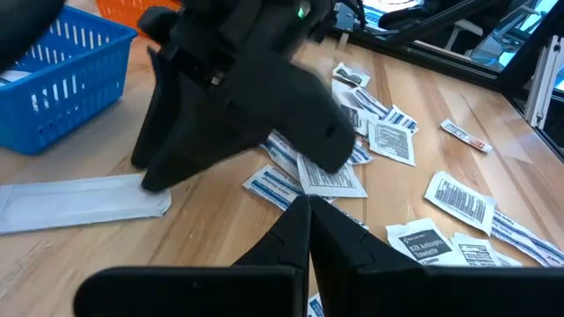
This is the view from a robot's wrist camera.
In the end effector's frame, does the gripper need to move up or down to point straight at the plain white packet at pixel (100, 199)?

down

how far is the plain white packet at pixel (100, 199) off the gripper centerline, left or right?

12.1 centimeters to the left

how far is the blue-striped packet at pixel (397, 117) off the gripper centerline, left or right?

12.1 centimeters to the right

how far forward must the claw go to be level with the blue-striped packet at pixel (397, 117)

around 23.5 centimeters

